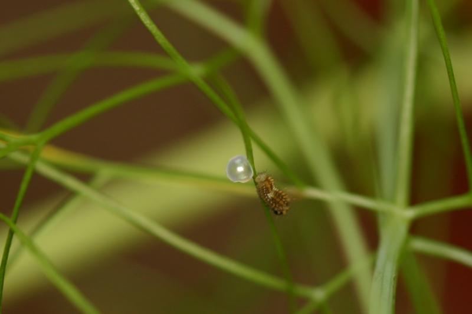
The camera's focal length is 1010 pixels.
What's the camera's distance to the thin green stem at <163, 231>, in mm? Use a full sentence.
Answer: From the lens, the thin green stem at <163, 231> is about 43 mm away.
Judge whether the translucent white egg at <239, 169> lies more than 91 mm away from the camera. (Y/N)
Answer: N
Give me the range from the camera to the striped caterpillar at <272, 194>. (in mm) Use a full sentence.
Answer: Along the camera's viewing axis, the striped caterpillar at <272, 194> is 42 mm out.
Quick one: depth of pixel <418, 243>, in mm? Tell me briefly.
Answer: The distance from the camera to pixel <418, 243> is 49 mm.
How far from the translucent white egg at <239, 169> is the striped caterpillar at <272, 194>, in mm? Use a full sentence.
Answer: distance from the striped caterpillar at <272, 194> to the translucent white egg at <239, 169> is roughly 2 mm
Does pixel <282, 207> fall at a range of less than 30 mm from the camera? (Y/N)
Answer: N
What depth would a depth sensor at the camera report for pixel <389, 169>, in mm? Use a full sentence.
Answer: From where the picture was taken, pixel <389, 169> is about 52 mm away.
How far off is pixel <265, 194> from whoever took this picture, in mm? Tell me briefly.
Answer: Measured from the camera, pixel <265, 194> is 41 mm away.
